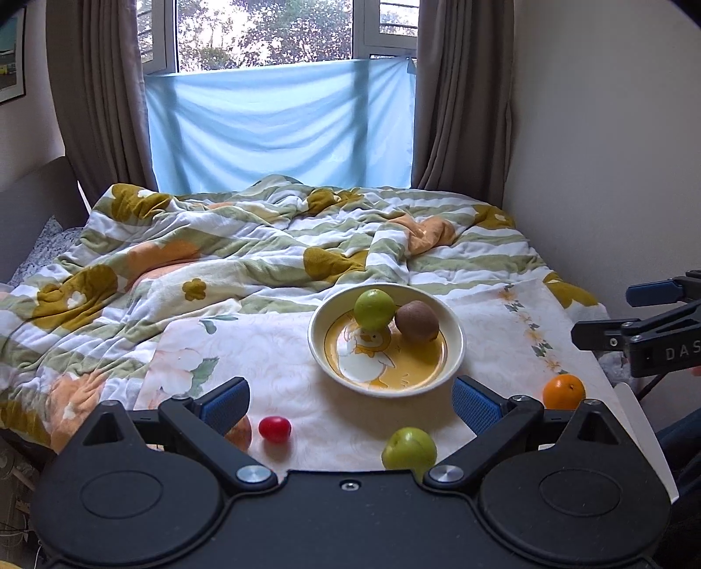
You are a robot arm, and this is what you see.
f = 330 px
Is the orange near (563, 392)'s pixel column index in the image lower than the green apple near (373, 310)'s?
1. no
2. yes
1
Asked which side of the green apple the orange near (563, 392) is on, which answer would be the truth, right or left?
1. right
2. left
1
